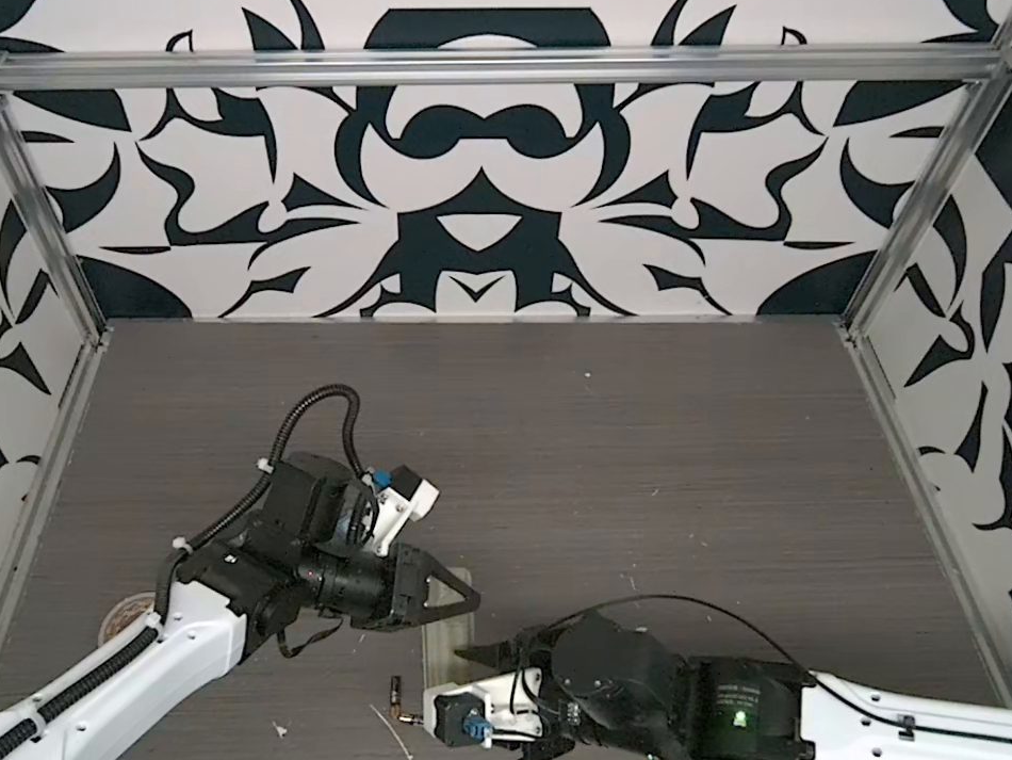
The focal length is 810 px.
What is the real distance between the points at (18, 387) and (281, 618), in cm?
67.0
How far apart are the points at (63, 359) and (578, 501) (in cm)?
80.6
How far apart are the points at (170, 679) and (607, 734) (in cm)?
30.6
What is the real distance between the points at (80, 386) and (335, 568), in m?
0.723
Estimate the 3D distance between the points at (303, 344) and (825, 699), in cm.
89.2
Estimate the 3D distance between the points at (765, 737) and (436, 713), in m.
0.221
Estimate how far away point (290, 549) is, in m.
0.642
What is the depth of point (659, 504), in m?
1.033
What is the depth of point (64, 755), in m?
0.445
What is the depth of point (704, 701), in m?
0.553
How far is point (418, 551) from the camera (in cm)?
71.1
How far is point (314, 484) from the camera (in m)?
0.639
